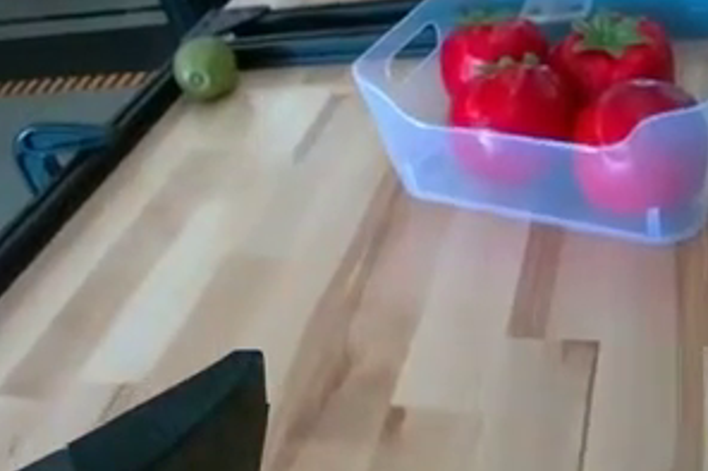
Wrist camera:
**In the picture, would the red tomato located at (637, 178) be moved right or left to get to the green lime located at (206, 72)?**
Left.

**Toward the red tomato located at (637, 178), does the green lime need to move up or down in the image?**
Down.

**Which way, closer to the camera or farther from it, must the red tomato located at (637, 178) be carried to arrive at the green lime?**
Farther.

**Is the green lime less broad than 2 centimeters?**
No.

